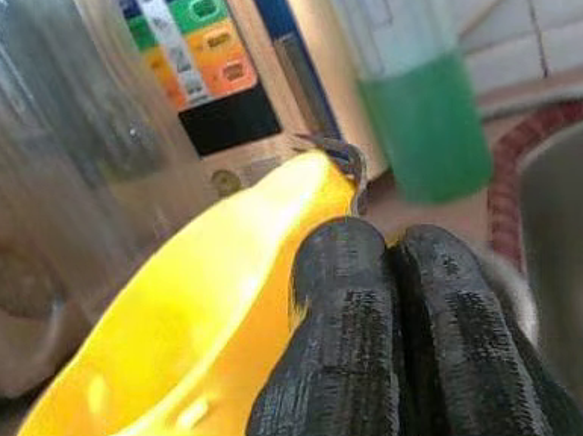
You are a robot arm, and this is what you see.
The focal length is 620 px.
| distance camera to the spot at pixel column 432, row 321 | 6.9 cm. |
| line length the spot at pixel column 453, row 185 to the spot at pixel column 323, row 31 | 11.3 cm. |
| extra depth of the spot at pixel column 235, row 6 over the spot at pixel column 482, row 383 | 27.3 cm. |
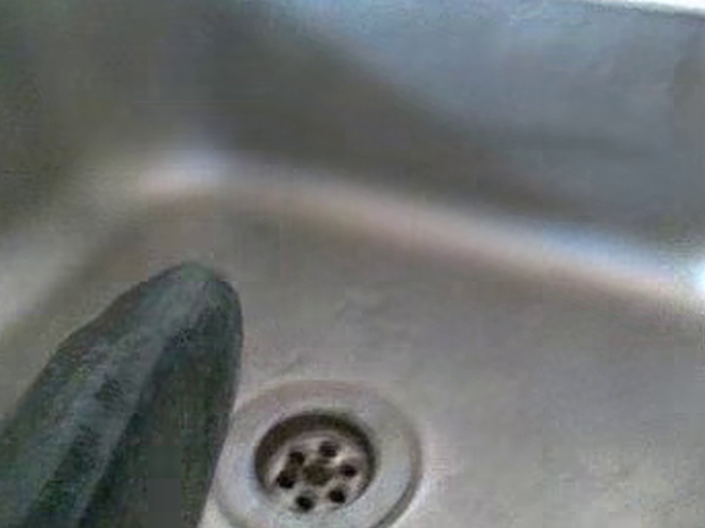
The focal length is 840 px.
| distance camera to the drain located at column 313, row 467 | 33.4 cm. |
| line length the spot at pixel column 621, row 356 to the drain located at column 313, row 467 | 14.0 cm. |
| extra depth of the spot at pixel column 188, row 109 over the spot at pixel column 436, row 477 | 10.0 cm. |
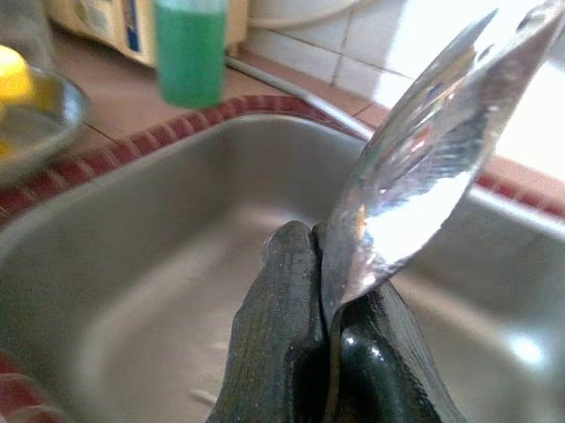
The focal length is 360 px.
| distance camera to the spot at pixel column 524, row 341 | 32.3 cm. |
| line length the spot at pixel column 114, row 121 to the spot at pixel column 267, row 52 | 23.7 cm. |
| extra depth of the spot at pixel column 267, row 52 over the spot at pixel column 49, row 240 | 21.8 cm. |
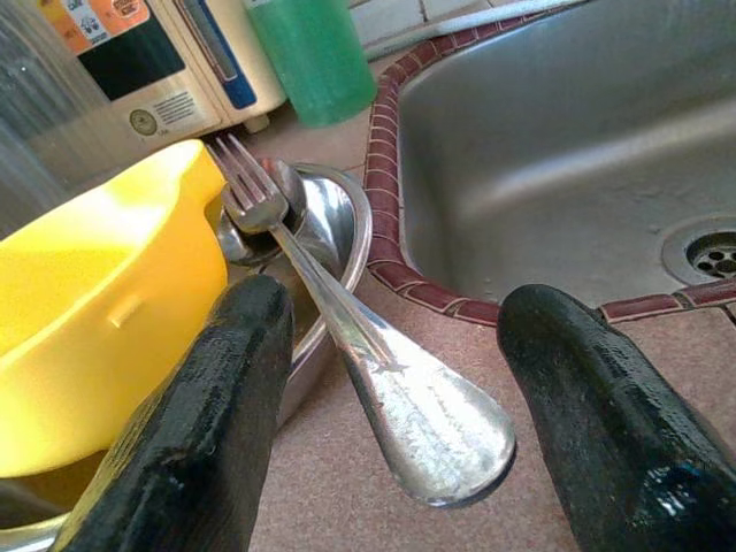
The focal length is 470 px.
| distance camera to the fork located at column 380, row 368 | 9.6 cm. |
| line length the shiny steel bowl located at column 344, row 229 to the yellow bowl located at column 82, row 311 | 9.4 cm. |
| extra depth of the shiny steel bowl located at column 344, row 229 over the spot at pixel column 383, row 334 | 7.4 cm. |
